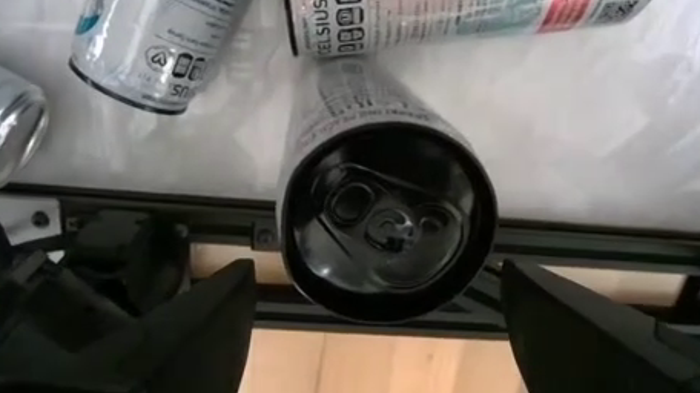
<question>Find out if the can at pixel 384,218 is farther than 0.28 m from the camera
Yes or no?</question>
<answer>No.</answer>
<question>What's the distance to pixel 3,197 from the camera position, in m?</question>
<answer>0.248</answer>
<question>is the camera less than 0.6 m away from pixel 189,250
Yes or no?</question>
<answer>Yes.</answer>
